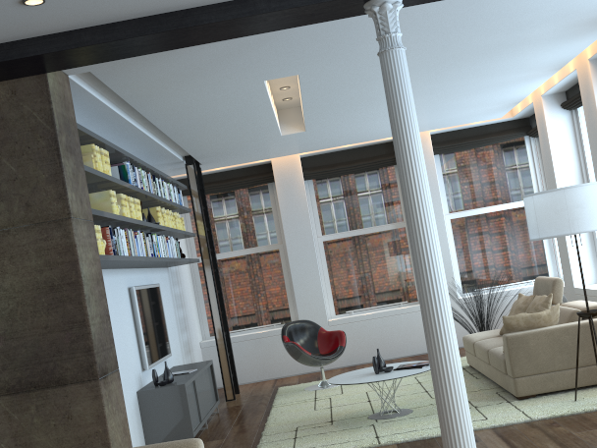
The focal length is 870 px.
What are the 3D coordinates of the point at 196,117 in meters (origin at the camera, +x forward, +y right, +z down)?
(8.11, -0.94, -0.98)

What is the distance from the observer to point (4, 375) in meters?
5.29

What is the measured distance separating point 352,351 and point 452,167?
2.97m

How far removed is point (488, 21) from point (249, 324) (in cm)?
693

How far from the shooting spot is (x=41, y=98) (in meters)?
5.37

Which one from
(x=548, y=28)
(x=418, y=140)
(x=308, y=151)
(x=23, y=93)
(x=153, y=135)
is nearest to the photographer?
(x=418, y=140)

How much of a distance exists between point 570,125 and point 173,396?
5.83 m

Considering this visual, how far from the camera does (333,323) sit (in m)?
12.0

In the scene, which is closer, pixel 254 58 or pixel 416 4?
pixel 416 4

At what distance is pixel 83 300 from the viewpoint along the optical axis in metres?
5.30

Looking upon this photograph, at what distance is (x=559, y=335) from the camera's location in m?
7.46

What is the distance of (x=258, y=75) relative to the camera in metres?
6.85

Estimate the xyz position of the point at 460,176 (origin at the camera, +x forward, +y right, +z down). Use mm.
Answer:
(12414, 2287, -670)

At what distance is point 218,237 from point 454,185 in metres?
3.43

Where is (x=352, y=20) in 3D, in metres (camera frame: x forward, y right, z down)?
(5.76, 0.35, -1.32)

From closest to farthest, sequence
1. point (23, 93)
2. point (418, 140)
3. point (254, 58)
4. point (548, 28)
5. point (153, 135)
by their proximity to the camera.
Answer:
point (418, 140)
point (23, 93)
point (254, 58)
point (548, 28)
point (153, 135)

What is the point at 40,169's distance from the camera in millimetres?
5347

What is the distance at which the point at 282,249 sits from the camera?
1240 cm

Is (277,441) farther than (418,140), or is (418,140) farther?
(277,441)

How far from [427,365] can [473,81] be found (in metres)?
2.93

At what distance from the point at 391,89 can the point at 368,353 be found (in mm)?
7408

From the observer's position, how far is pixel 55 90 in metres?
5.49

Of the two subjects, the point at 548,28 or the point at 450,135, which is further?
the point at 450,135
